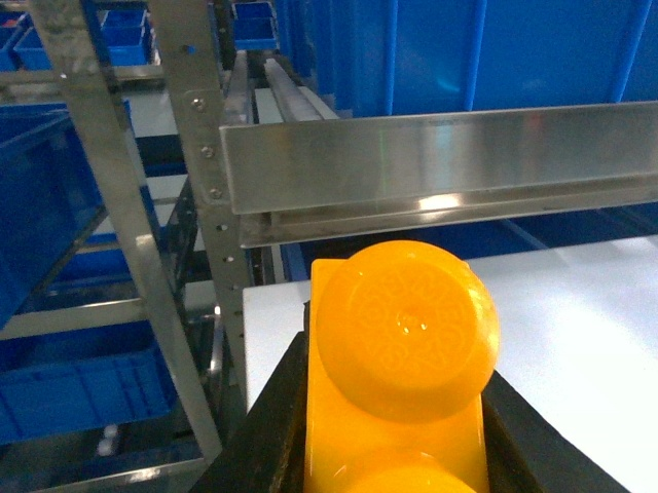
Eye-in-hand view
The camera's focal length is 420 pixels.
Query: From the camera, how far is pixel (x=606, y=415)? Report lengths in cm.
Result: 32.5
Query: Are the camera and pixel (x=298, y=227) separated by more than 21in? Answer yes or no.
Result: no
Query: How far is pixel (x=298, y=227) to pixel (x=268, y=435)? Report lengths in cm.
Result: 31.4
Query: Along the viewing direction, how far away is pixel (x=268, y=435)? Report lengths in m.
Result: 0.064
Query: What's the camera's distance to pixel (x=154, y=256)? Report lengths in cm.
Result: 48.2
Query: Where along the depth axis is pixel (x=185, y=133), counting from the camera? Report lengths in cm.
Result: 42.1
